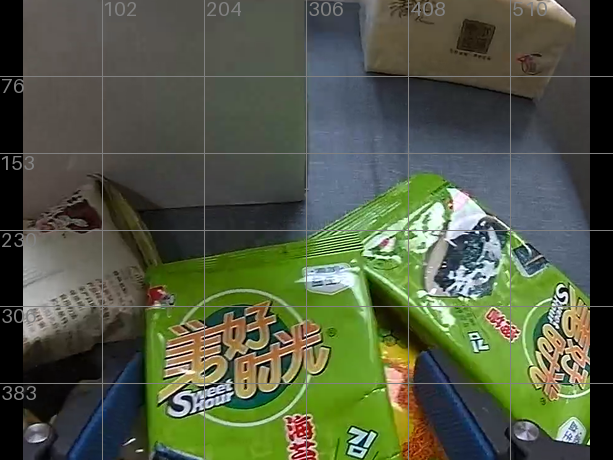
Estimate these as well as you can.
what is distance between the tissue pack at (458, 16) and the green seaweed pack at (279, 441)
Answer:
~23.4 centimetres
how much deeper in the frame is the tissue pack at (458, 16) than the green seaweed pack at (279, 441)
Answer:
~10.1 centimetres
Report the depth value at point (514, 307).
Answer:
~13.1 centimetres
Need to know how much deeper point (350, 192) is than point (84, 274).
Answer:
~7.3 centimetres
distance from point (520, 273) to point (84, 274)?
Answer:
~16.5 centimetres
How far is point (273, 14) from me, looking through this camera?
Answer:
~9.9 centimetres
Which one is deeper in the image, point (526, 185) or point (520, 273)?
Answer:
Point (526, 185)
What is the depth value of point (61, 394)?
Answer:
~10.2 centimetres
